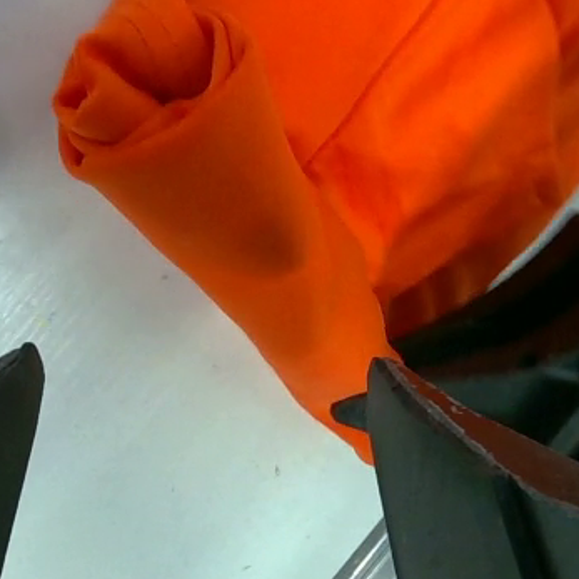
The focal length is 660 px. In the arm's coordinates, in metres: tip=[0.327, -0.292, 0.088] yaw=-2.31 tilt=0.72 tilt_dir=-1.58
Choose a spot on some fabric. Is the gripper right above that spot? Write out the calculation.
Fabric: pixel (359, 87)
Where the gripper would land: (82, 262)
Offset right in the image ≈ 0.098 m
Offset up in the image ≈ 0.050 m
Image right, in the arm's axes = (cos(yaw), sin(yaw)) = (cos(-2.31), sin(-2.31)) = (-0.674, -0.739)
Image up, in the arm's axes = (-sin(yaw), cos(yaw)) = (0.739, -0.674)
Move = offset right × image right + offset up × image up = 0.098 × (-0.674, -0.739) + 0.050 × (0.739, -0.674) = (-0.029, -0.106) m
Goal = tip + move = (0.327, -0.292) + (-0.029, -0.106) = (0.298, -0.398) m
Length of the move = √((-0.029)² + (-0.106)²) = 0.110 m
Lined up (within 0.02 m)? 0.110 ≥ 0.02, so no
